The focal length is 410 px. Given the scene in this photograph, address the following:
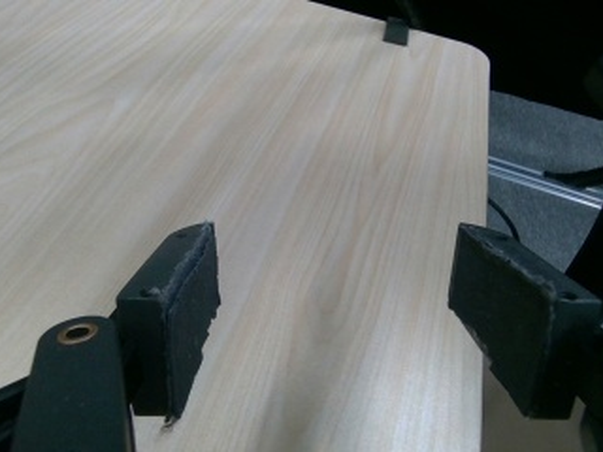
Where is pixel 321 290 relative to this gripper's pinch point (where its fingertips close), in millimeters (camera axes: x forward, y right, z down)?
(74, 0, 22)

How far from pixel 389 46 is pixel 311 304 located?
25.4 centimetres

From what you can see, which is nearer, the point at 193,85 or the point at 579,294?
the point at 579,294

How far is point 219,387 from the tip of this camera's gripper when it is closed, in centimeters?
8.0

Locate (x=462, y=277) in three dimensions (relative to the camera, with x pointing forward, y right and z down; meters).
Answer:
(0.097, 0.038, 0.012)

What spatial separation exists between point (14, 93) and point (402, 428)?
28.0cm

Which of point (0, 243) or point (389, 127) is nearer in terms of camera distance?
point (0, 243)

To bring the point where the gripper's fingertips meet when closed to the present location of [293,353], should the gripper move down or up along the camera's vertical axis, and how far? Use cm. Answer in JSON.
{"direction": "down", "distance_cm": 4.5}

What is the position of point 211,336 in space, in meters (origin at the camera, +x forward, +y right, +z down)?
(0.168, -0.037, 0.045)

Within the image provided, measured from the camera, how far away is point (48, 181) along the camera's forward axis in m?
0.207

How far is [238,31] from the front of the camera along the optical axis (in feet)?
1.067

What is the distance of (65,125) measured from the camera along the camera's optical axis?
0.766 ft

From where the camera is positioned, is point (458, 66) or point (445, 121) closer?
point (445, 121)

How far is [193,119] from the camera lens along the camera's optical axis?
0.823 feet

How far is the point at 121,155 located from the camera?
0.224m

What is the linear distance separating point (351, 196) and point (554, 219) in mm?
1164

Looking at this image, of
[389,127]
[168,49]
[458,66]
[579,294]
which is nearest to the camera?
[579,294]

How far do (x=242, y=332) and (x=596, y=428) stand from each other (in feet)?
0.421

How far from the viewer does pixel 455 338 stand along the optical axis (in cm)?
18.1

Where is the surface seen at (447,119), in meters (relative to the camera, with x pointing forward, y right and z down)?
(0.286, 0.102, -0.074)

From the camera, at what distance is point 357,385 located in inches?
6.41

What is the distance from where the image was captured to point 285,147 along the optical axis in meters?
0.245

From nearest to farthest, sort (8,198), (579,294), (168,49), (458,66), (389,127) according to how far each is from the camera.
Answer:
(579,294) → (8,198) → (389,127) → (168,49) → (458,66)

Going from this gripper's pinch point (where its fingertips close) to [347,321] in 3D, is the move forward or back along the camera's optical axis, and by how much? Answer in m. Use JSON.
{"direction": "forward", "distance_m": 0.066}

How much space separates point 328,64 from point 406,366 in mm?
230

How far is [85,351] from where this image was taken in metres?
0.062
